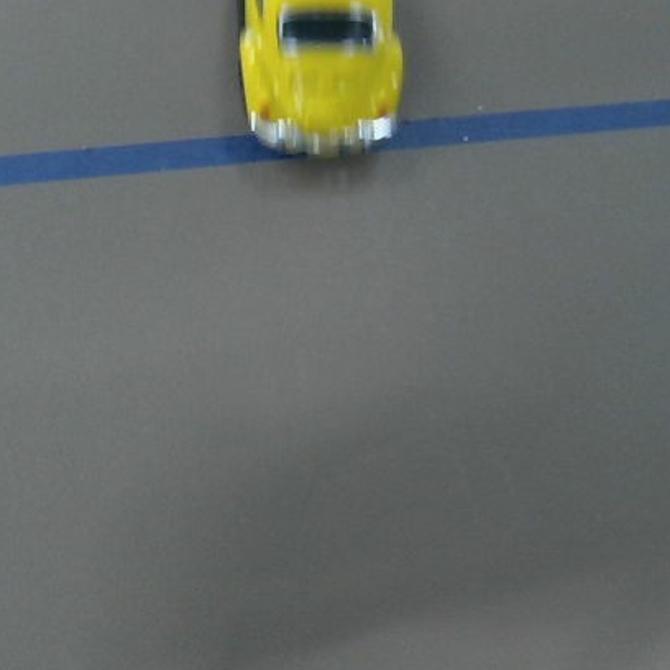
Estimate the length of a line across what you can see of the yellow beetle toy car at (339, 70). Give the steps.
Physical size ≈ 4.7 cm
Edges: (240, 70), (403, 70)
Size in pixels = 403 - 240 = 163 px
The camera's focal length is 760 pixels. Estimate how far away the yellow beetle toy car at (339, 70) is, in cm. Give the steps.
Distance = focal length · physical size / size in pixels = 760 · 4.7 / 163 = 21.9 cm
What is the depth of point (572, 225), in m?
0.230
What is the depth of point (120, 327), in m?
0.207
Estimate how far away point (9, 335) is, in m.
0.204
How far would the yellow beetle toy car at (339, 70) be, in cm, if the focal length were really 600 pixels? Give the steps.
Distance = focal length · physical size / size in pixels = 600 · 4.7 / 163 = 17.3 cm
